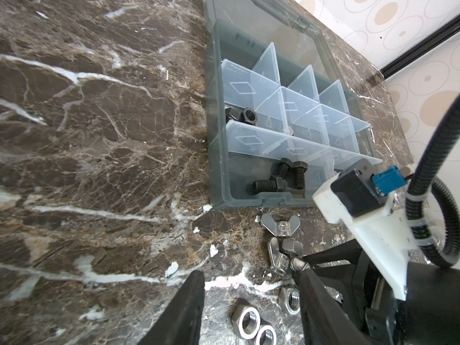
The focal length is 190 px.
Is the marble at column 99, row 225 within a radius of 5 centimeters around the gripper fingertips? Reply YES or NO. NO
